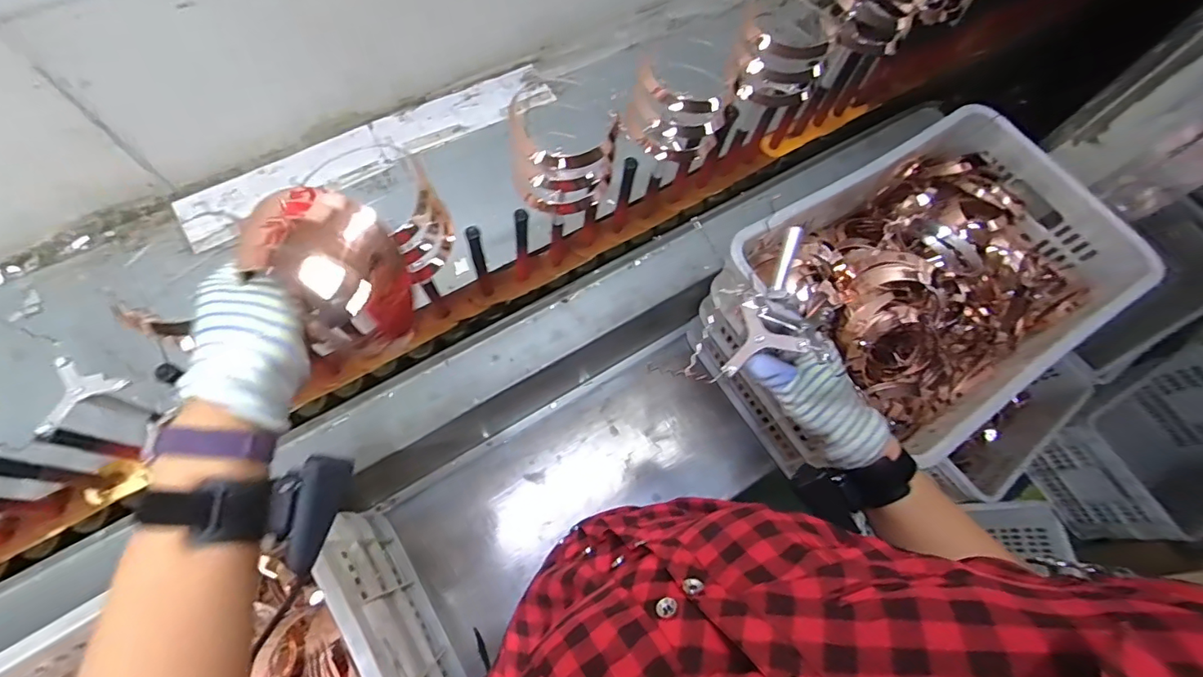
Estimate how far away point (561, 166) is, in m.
0.51
